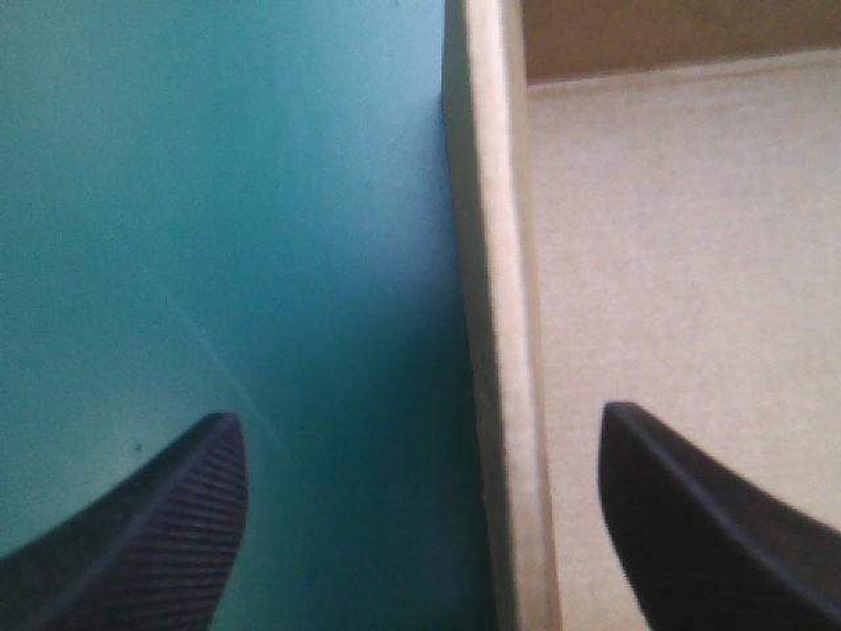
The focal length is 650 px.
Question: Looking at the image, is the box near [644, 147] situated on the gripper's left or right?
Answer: Right.

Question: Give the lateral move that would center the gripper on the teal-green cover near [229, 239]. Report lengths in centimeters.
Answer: 5.6 centimeters to the left.

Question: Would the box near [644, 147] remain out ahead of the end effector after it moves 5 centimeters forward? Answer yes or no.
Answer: Yes.

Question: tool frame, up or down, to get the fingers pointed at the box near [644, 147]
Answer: Up.

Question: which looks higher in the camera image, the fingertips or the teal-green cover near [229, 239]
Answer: The teal-green cover near [229, 239].

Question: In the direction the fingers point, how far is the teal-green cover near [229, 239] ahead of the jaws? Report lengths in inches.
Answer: 3.3 inches.

